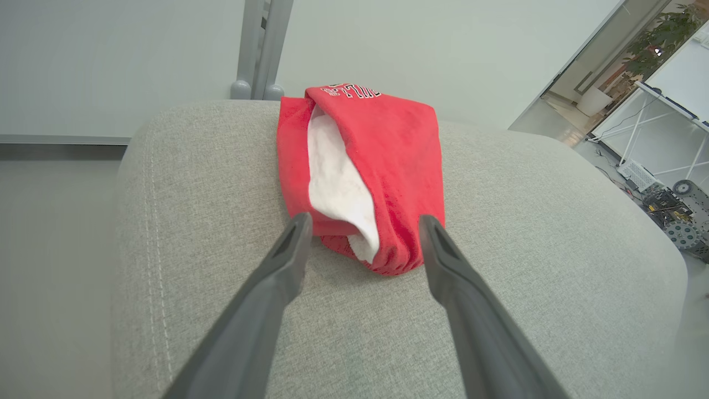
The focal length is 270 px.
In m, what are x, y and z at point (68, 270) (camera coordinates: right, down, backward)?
(-0.465, 0.116, -0.421)

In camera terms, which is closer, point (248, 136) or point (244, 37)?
point (248, 136)

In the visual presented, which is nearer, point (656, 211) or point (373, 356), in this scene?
point (373, 356)

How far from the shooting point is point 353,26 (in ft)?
1.87

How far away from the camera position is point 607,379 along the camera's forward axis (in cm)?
24.2

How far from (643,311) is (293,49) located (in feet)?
2.38

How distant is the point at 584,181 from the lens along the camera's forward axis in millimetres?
593

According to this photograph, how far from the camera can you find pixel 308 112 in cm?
25.2

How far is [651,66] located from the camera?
2.96m

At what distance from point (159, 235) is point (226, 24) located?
44.4 centimetres

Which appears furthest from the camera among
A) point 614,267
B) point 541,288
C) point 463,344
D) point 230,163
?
point 614,267

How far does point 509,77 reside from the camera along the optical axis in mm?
894

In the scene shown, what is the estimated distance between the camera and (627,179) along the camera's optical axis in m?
2.60

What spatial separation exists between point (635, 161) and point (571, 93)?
1.79 metres

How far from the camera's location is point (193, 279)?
0.607 feet

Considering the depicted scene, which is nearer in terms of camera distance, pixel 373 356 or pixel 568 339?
pixel 373 356

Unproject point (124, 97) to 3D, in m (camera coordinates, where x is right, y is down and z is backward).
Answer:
(-0.432, -0.193, -0.496)

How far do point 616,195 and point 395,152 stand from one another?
2.442ft

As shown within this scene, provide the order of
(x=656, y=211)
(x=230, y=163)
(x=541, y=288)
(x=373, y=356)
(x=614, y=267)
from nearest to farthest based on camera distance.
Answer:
(x=373, y=356) → (x=230, y=163) → (x=541, y=288) → (x=614, y=267) → (x=656, y=211)

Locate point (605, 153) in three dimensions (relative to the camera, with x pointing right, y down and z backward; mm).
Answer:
(2901, -530, -3029)

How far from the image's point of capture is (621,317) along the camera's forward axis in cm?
31.3

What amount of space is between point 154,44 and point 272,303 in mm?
580

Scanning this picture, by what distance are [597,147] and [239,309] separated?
13.944 ft
